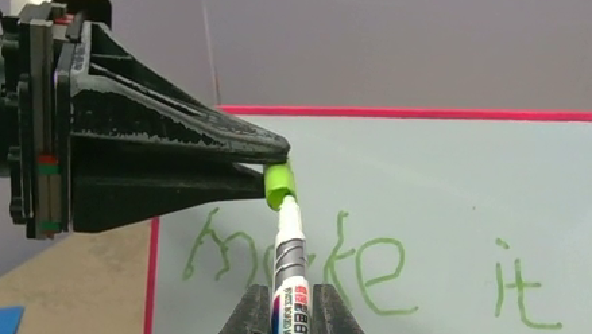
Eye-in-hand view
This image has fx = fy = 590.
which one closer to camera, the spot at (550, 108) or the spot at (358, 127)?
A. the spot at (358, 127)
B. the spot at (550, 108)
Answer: A.
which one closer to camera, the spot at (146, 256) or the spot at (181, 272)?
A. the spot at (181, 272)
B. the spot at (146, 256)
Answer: A.
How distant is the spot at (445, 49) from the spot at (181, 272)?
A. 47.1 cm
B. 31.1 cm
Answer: A.
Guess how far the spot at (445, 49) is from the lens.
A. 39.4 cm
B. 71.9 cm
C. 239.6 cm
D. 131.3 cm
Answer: B.
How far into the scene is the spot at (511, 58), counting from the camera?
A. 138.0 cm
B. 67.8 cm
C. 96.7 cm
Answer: B.
